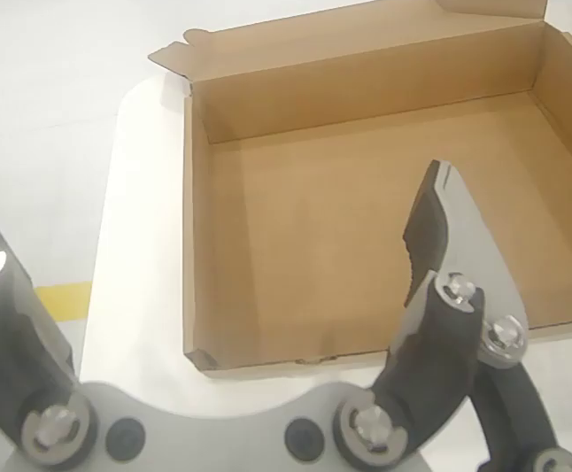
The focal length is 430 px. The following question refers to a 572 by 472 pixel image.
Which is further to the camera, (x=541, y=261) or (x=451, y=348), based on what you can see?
(x=541, y=261)

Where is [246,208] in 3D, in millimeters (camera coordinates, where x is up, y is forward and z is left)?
(23, 366, 33)

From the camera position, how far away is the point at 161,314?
1.080 ft

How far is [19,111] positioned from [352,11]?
5.029 ft

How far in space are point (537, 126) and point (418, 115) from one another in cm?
9.6

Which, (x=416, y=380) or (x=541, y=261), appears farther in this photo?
(x=541, y=261)

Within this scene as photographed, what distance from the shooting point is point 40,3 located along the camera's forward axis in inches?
74.51

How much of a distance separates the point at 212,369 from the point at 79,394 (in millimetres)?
226

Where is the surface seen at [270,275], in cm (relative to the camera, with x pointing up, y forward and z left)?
(-3.0, 33.8, 1.2)

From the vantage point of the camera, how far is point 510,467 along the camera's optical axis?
0.263 feet

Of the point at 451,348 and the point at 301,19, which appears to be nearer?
the point at 451,348

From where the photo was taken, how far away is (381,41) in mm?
370

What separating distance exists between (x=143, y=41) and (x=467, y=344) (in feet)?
6.170

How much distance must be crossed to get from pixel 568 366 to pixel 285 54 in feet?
1.051

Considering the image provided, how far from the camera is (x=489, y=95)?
1.299 ft

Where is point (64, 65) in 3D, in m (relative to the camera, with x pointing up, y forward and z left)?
(0.725, 1.630, 0.960)

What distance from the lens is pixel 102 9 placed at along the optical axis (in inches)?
70.63

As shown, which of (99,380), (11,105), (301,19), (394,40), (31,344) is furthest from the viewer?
(11,105)

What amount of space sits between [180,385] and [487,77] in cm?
35.9

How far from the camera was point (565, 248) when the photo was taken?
1.081 ft

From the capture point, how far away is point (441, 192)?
0.109 m

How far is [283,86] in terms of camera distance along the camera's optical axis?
1.202ft

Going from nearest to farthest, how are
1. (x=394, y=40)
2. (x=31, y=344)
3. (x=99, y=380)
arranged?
(x=31, y=344) → (x=99, y=380) → (x=394, y=40)
